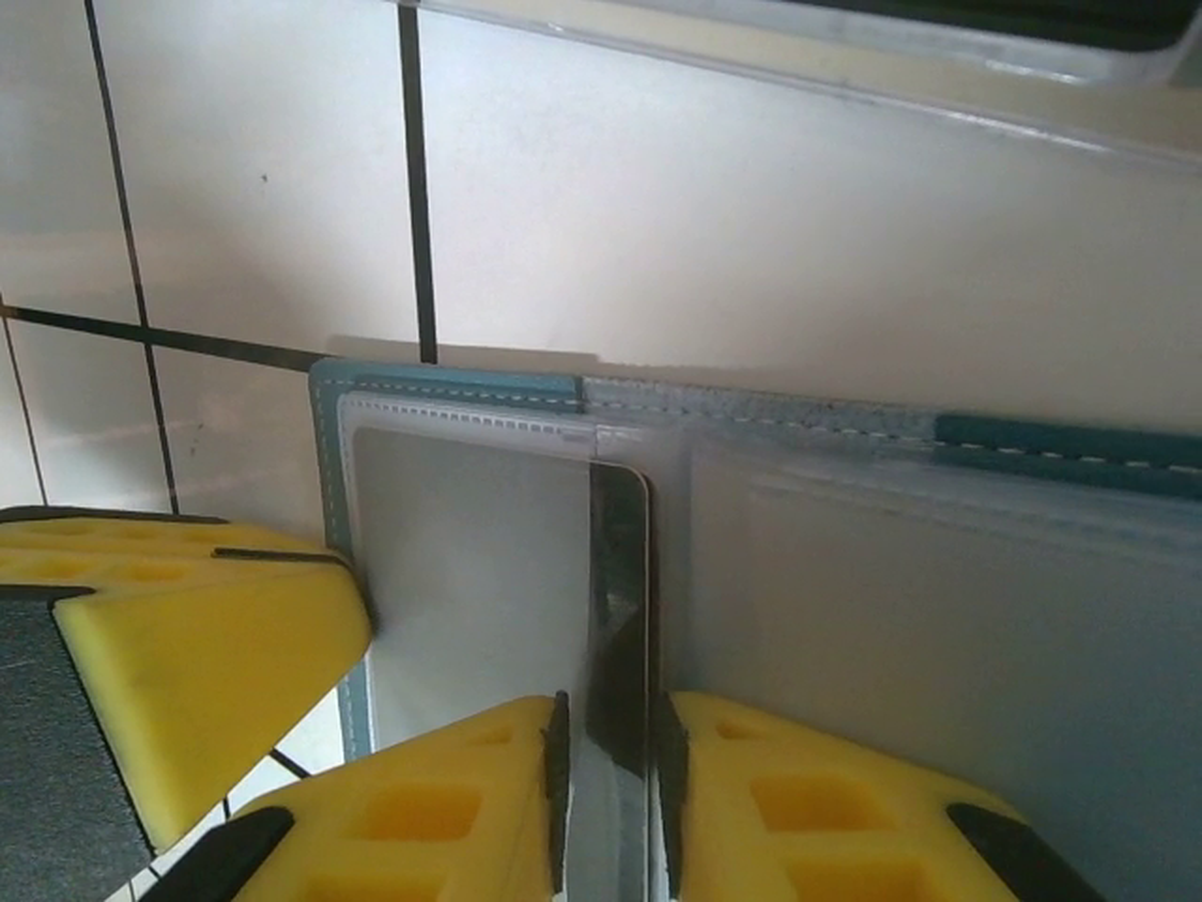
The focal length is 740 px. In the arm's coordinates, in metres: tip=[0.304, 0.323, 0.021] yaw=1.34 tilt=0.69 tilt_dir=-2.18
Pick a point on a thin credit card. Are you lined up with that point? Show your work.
Thin credit card: at (618, 602)
Where the gripper would land if lowered vertically: (648, 708)
Error right in the picture ~ -0.004 m
Error up in the picture ~ 0.014 m
Picture right, in the arm's axes = (cos(yaw), sin(yaw)) = (cos(1.34), sin(1.34)) = (0.229, 0.973)
Picture up, in the arm's axes = (-sin(yaw), cos(yaw)) = (-0.973, 0.229)
Move = error right * picture right + error up * picture up = -0.004 * (0.229, 0.973) + 0.014 * (-0.973, 0.229) = (-0.015, -0.001) m
Target = tip + move = (0.304, 0.323) + (-0.015, -0.001) = (0.289, 0.322) m
Distance to move = sqrt((-0.015)**2 + (-0.001)**2) = 0.015 m
Lined up (within 0.02 m)? 0.015 < 0.02, so yes
